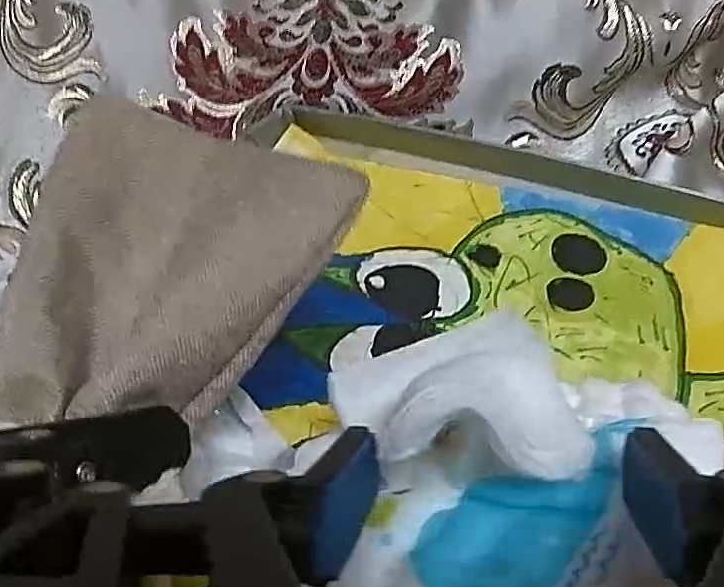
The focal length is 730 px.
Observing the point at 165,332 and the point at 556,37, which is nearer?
the point at 165,332

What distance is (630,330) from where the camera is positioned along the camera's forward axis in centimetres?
28.0

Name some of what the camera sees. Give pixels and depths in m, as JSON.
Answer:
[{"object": "crumpled white cloth", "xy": [492, 390], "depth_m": 0.158}]

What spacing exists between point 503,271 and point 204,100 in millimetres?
177

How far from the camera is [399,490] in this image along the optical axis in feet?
0.599

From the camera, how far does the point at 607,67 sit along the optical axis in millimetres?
363

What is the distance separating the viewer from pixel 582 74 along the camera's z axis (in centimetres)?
36.4

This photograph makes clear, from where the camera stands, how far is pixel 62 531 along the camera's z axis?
0.086 meters

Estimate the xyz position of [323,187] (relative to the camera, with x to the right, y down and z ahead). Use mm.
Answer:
(-11, -28, 197)

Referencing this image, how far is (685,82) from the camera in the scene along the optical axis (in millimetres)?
371

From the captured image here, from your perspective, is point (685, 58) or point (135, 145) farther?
point (685, 58)

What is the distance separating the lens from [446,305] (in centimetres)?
29.7

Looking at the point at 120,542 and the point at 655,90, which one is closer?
the point at 120,542

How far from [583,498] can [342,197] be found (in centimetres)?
9.8

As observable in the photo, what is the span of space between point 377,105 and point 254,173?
18.3 centimetres

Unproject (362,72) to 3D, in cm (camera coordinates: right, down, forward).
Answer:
(-0.2, -11.3, 36.8)

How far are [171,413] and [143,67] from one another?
23.4 centimetres

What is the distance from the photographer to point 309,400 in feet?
0.877
